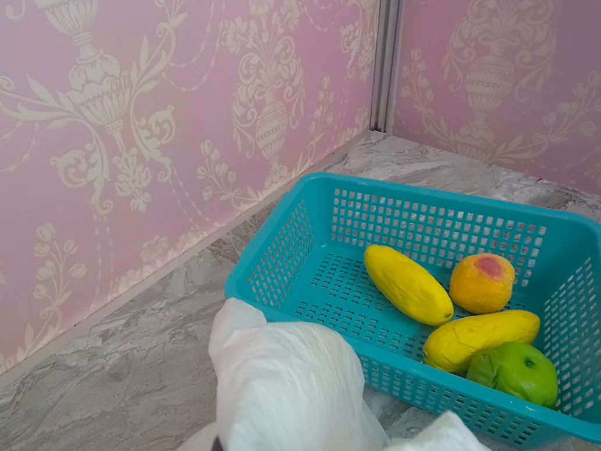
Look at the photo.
Operator: Which object has the greater depth, point x=483, y=6 or point x=133, y=199? Reply in plain English.
Robot: Of point x=483, y=6 and point x=133, y=199, the more distant from the viewpoint is point x=483, y=6.
Operator: Seen from the camera, which is farther off, point x=469, y=53 or point x=585, y=302? Reply in plain English.
Robot: Of point x=469, y=53 and point x=585, y=302, the more distant from the viewpoint is point x=469, y=53.
Operator: Depth of point x=383, y=252 from the viewer? Reply in plain English.
Robot: Point x=383, y=252 is at a depth of 55.9 centimeters.
Operator: How far is point x=383, y=252 to point x=585, y=302? Reply in plain English.
Robot: Straight-line distance, point x=383, y=252 to point x=585, y=302: 21.1 centimeters.
